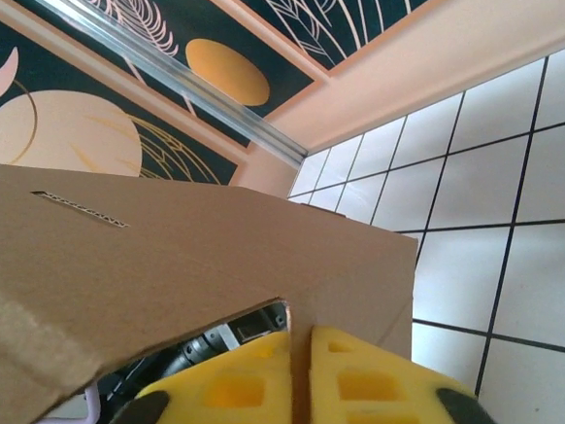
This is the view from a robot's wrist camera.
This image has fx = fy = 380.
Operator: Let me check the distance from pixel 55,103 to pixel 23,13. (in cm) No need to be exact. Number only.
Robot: 16
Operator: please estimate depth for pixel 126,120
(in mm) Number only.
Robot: 751
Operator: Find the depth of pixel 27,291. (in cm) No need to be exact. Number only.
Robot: 7
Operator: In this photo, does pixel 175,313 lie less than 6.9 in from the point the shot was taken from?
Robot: Yes
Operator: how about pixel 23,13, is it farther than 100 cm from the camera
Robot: No
